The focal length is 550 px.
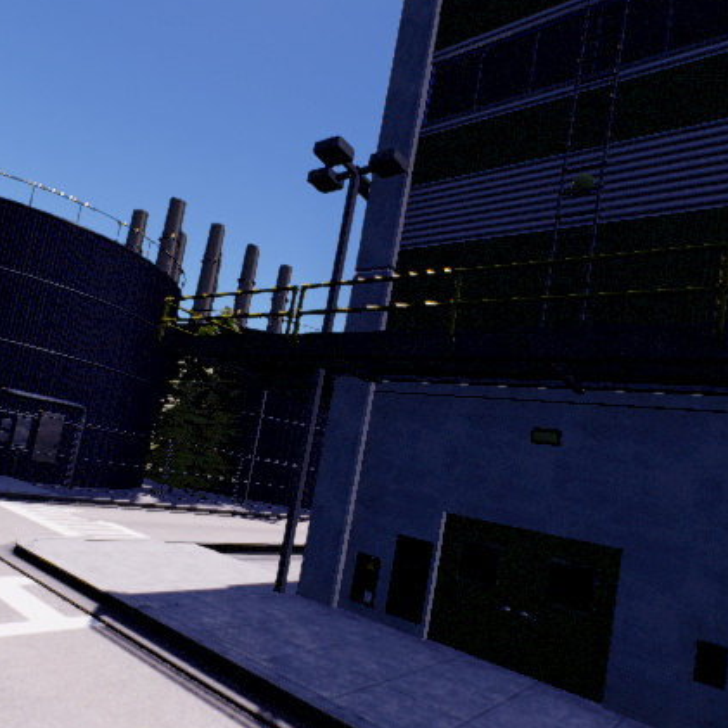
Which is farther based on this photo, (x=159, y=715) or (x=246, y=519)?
(x=246, y=519)

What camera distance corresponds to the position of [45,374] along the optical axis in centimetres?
2386

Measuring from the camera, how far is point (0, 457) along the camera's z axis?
73.3 ft

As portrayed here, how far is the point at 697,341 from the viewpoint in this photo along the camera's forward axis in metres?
6.61

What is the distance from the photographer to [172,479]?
3088 cm

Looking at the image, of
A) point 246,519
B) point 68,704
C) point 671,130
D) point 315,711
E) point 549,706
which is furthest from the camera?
point 246,519

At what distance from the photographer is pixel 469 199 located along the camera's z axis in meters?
12.3

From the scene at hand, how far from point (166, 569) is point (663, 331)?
10101 millimetres

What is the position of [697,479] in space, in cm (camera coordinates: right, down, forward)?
(485, 177, 881)

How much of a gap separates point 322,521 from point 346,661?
4000mm

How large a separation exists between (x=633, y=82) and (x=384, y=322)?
6056mm

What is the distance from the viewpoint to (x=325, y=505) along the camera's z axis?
38.9 feet

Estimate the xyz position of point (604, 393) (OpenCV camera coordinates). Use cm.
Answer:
(390, 55, 983)

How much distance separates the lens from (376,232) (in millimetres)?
13146

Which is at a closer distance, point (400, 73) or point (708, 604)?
point (708, 604)

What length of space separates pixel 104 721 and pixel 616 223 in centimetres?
1071

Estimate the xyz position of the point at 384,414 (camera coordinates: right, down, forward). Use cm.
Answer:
(38, 112, 1196)

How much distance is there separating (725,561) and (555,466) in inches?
102

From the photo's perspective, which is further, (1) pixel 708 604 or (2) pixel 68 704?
(1) pixel 708 604

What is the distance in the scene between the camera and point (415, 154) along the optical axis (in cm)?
1340

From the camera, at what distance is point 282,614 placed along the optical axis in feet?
32.0

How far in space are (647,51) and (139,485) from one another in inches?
1161

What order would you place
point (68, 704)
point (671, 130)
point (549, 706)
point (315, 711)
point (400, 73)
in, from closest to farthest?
point (68, 704) < point (315, 711) < point (549, 706) < point (671, 130) < point (400, 73)
